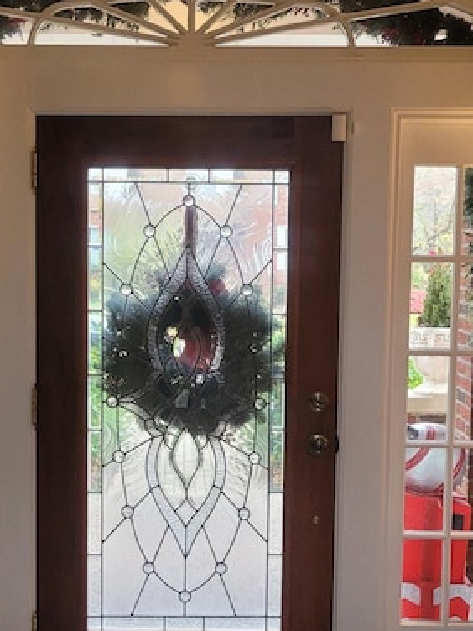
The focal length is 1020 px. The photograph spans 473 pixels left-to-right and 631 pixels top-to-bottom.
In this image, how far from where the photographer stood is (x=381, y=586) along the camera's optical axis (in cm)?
365

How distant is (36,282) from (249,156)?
2.82ft

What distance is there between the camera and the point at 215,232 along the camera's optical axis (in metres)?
3.60

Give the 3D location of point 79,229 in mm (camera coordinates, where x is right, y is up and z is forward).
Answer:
(-547, 300, 3553)

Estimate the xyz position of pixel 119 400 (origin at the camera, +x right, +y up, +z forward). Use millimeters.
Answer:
(-414, -301, 3602)

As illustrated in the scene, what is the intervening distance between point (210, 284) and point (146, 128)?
583 millimetres

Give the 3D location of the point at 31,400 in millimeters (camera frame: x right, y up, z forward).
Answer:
(-719, -297, 3540)

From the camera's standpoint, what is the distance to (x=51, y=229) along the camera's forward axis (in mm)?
3548

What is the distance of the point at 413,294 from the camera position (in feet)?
12.0

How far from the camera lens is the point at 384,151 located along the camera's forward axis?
11.7ft

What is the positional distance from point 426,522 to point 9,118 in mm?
2056

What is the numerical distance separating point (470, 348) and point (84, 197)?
4.81 ft

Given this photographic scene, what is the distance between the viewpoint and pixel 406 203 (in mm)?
3642

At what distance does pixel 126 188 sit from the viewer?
3.58 metres

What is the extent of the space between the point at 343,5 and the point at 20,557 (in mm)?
2241

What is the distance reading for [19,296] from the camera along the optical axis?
3519 millimetres

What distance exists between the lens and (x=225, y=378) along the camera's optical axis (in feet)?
11.9

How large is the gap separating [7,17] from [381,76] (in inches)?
51.6
